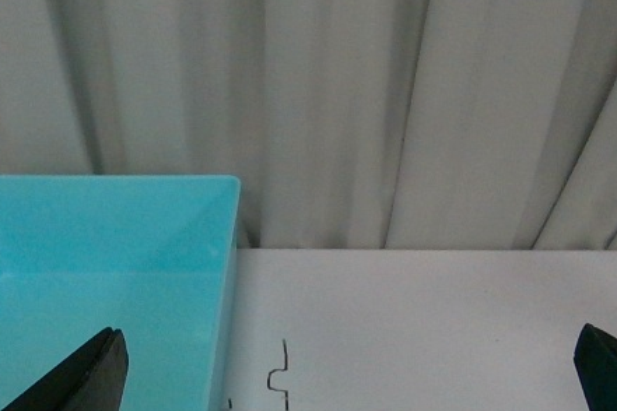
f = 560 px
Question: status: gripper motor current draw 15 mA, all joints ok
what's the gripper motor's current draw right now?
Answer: it's 15 mA

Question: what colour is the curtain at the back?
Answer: the curtain is a pale grey.

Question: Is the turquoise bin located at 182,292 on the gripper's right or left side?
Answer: left

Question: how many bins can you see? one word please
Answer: one

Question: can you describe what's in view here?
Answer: a turquoise plastic bin sits on the left of a plain white surface, with a pale grey curtain hanging behind it. there's a thin dark squiggly line on the surface near the bin, and dark gripper fingertips poke in at the lower left and right edges.

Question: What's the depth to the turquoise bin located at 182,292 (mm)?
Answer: 498

